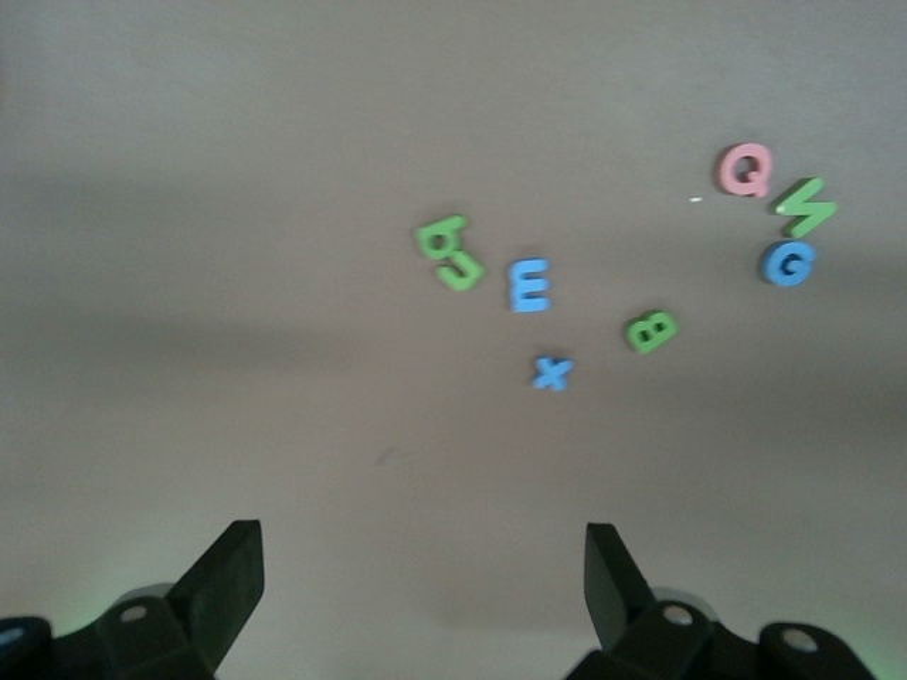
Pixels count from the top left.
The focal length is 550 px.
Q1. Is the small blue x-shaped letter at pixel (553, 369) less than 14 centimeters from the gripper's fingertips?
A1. No

